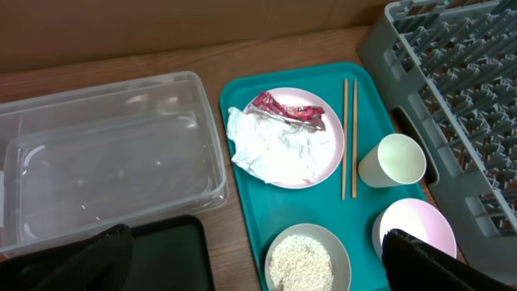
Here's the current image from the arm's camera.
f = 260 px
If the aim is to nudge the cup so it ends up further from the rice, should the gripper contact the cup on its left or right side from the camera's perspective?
left
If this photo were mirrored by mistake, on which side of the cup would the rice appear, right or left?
right
